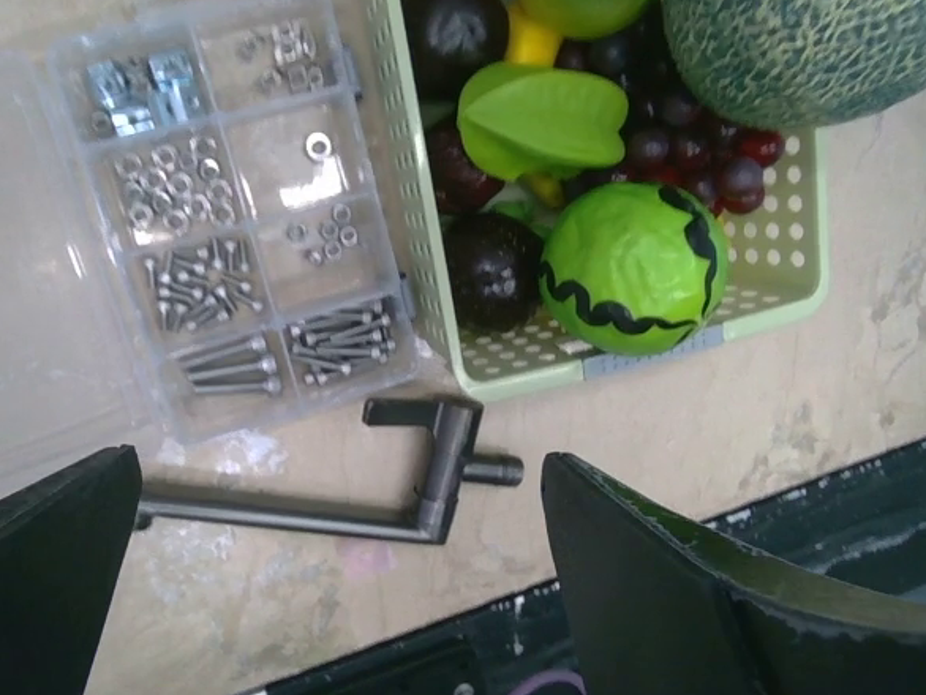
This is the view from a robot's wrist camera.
- Along the tool's pointing axis, how far past the tip is the melon at (808, 45) in cm? Digits only.
= 15.5
- Estimate depth: the green basket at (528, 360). Report lengths in cm. Digits only.
= 34.0
- Please say if the green basket is on the left or right of the tool.
= right
